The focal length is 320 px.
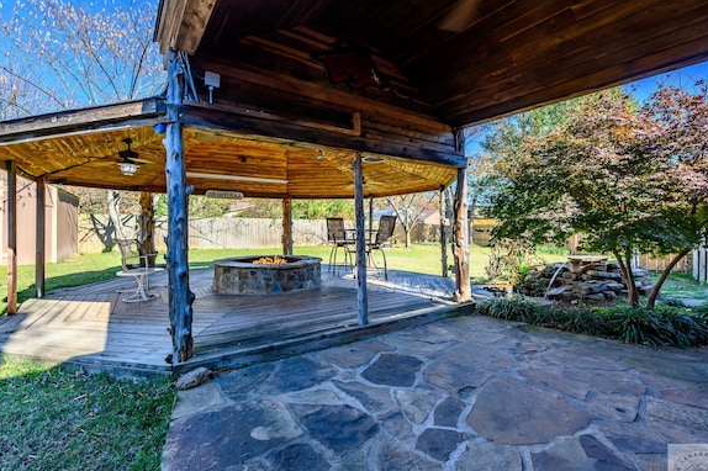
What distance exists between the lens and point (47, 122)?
9.00 feet

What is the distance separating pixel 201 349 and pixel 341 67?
3184 millimetres

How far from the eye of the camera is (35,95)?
9.27 m

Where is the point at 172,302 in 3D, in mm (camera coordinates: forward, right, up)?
(2628, -1524, -562)

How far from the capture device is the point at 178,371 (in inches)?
100.0

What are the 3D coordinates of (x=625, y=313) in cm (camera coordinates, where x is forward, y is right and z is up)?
(385, 309, -90)

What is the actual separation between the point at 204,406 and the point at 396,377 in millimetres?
1461

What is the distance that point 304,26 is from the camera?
3.31m

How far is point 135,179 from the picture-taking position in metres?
6.02

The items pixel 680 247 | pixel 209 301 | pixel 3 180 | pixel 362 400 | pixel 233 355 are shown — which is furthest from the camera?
pixel 3 180

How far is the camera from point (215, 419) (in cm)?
203

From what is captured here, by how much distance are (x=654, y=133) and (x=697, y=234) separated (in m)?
1.25

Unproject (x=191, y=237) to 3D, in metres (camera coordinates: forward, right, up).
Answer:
(14.42, -7.42, -0.09)

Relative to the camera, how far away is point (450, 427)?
6.49 ft

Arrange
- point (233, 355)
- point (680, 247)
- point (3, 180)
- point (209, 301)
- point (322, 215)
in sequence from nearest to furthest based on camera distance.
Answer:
point (233, 355)
point (680, 247)
point (209, 301)
point (3, 180)
point (322, 215)

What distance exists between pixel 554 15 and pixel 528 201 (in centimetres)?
232

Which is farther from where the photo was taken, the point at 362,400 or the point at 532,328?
the point at 532,328

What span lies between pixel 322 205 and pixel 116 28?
1187 cm

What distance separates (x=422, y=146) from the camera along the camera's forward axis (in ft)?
14.3

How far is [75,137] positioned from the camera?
3.15m

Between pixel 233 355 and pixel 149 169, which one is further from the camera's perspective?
pixel 149 169

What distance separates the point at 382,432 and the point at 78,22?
13027mm

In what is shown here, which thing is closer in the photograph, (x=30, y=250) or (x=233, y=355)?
(x=233, y=355)
